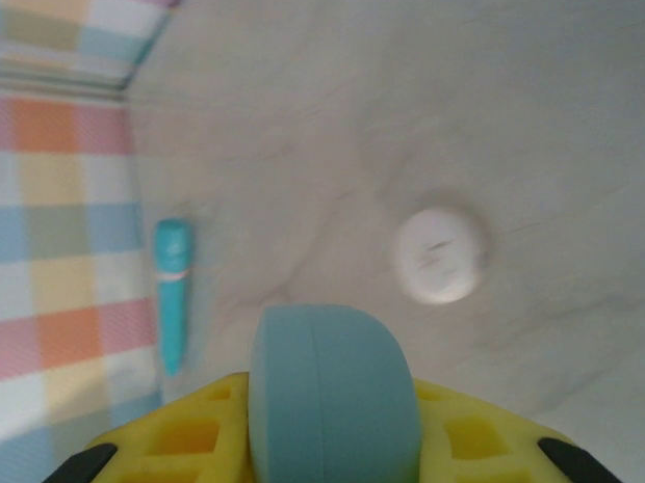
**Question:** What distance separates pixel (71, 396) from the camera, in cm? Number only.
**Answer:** 65

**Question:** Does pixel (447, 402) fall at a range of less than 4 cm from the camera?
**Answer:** No

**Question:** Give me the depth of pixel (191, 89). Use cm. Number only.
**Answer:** 47

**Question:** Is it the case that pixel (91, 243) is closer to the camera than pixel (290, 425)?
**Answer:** No

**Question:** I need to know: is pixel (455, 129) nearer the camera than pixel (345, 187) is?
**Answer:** Yes

